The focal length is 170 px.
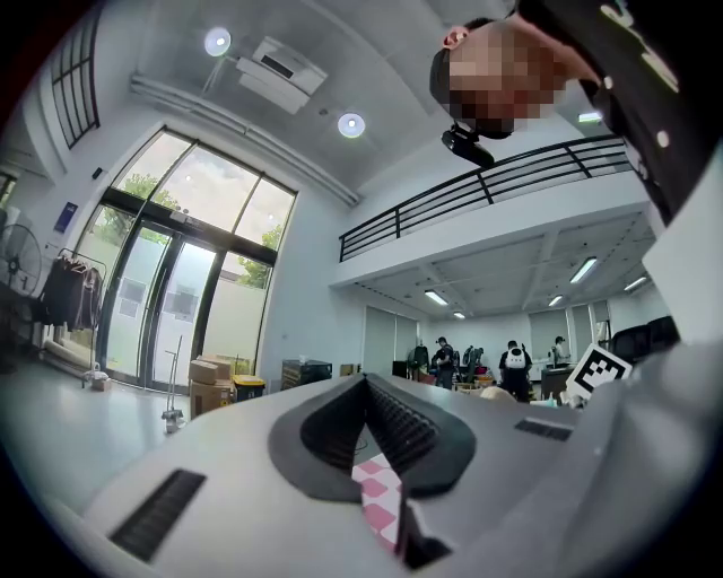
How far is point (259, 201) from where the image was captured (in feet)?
9.689

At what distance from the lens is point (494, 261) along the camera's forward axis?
2.491 meters

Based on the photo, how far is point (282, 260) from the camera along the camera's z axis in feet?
9.716

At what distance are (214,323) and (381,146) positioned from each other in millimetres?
5183

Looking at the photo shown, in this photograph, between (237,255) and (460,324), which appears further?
(460,324)

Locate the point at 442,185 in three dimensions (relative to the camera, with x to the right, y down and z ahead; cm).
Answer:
(129.2, -168.9, 235.5)

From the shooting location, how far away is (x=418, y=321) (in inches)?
256.14

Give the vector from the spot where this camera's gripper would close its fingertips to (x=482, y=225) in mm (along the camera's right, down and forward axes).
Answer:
(1437, -829, 1610)

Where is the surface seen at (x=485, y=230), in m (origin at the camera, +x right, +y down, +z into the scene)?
(1.448, -0.696, 1.694)

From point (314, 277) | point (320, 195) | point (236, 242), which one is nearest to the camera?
point (236, 242)

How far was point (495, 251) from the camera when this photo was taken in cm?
222.9

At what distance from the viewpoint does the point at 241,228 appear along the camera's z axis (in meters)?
2.646

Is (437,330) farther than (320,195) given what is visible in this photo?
Yes

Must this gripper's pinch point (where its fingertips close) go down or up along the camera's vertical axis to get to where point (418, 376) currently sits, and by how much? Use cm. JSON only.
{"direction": "down", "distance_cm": 246.4}

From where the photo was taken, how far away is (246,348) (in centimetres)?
242.5

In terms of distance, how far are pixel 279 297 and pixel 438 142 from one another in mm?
4235

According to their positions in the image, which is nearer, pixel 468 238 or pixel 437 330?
pixel 468 238

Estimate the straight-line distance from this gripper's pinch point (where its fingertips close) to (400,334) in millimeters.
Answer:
5740

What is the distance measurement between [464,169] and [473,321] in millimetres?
5207

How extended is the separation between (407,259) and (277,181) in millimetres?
3392

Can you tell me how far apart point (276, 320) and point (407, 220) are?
2.858 m

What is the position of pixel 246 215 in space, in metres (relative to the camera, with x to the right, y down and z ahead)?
(-2.219, -1.438, 2.747)

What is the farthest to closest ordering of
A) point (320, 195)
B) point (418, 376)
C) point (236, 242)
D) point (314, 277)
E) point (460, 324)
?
point (460, 324) > point (418, 376) > point (320, 195) > point (314, 277) > point (236, 242)

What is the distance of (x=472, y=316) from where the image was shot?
5.684m

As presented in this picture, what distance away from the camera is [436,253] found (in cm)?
209.6

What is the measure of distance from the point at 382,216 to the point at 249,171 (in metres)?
3.033

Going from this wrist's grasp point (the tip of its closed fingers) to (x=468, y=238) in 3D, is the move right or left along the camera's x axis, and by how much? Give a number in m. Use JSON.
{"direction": "right", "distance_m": 1.274}
